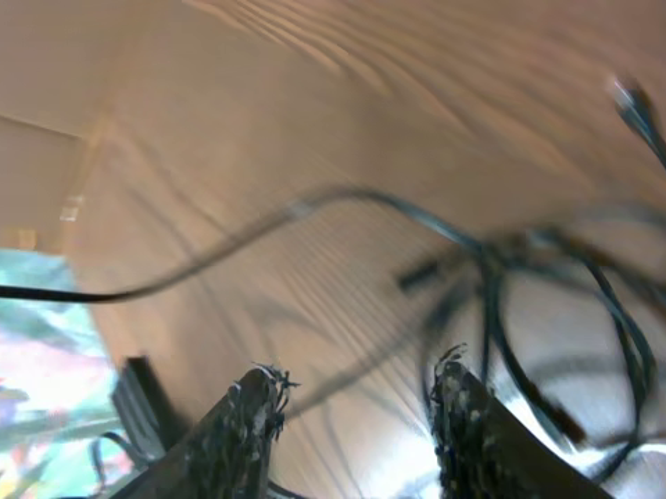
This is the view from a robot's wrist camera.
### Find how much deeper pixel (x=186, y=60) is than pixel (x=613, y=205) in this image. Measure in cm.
About 32.4 centimeters further away.

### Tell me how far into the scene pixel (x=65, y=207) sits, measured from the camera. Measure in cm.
Maybe 75.9 centimeters.

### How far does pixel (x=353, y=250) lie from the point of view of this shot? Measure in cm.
34.6 centimeters or so.

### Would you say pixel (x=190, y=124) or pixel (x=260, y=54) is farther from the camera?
Pixel (x=190, y=124) is deeper.

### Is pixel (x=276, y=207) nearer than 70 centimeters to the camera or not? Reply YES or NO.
YES

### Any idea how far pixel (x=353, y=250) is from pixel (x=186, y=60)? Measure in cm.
They're about 37.0 centimeters apart.

